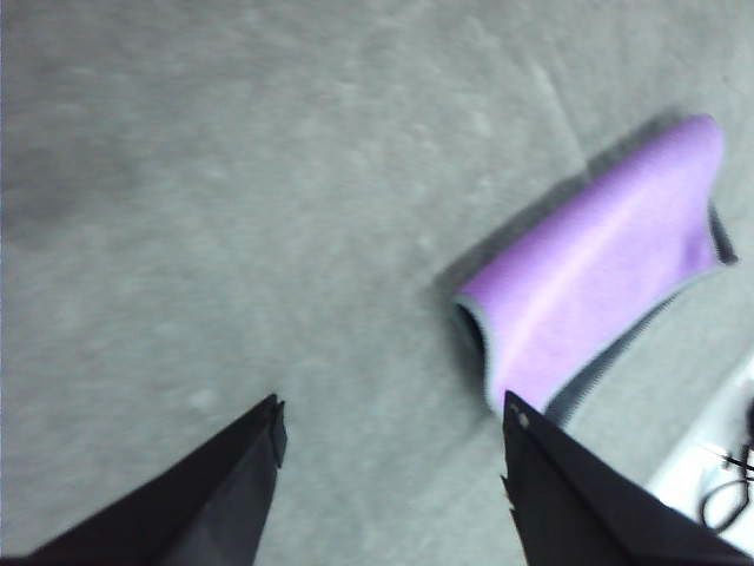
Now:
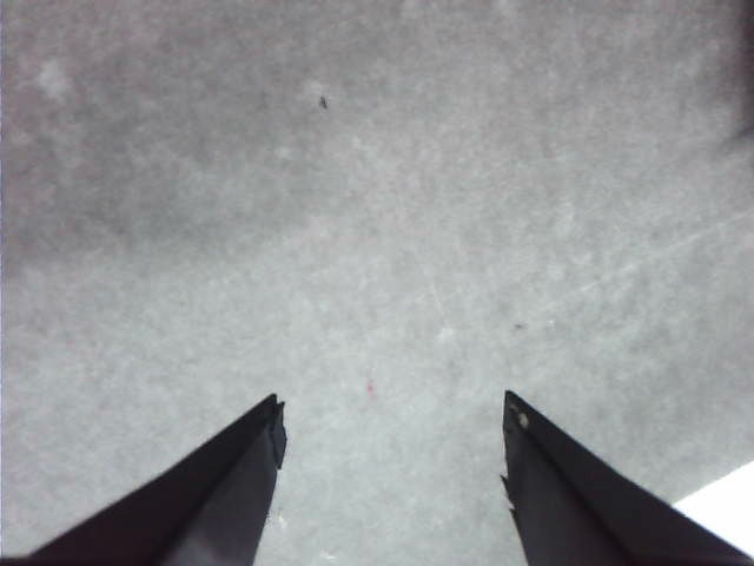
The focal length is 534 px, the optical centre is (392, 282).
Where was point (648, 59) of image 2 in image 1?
[399, 410]
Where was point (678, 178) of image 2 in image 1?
[442, 468]
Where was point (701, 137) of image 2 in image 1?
[451, 436]
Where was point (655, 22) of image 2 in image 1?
[398, 387]
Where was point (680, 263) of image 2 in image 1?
[459, 517]
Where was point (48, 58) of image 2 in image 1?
out of view
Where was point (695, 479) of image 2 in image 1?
out of view
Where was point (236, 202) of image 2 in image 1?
out of view
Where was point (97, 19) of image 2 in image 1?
out of view
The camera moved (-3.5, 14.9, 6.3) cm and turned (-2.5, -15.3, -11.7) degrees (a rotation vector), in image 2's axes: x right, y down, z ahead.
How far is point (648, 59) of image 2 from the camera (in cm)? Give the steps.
Match in image 1: (399, 410)
Lens distortion: small
Without the rotation = (399, 410) rotated by (2.5, 15.3, 11.7) degrees = (519, 403)
Disparity in y = 403 - 59 = 344 px
Pixels from centre = 403 - 282 = 121 px
Depth = (focal length * move down - pixels from centre * move ahead) / disparity = (534 * 14.9 - 121 * 6.3) / 344 = (7956.6 - 762.3) / 344 = 7194.3 / 344 = 20.9 cm
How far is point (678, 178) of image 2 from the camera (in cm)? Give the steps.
Match in image 1: (442, 468)
Lens distortion: small
Without the rotation = (442, 468) rotated by (2.5, 15.3, 11.7) degrees = (551, 473)
Disparity in y = 473 - 178 = 295 px
Pixels from centre = 473 - 282 = 191 px
Depth = (focal length * move down - pixels from centre * move ahead) / disparity = (534 * 14.9 - 191 * 6.3) / 295 = (7956.6 - 1203.3) / 295 = 6753.3 / 295 = 22.9 cm
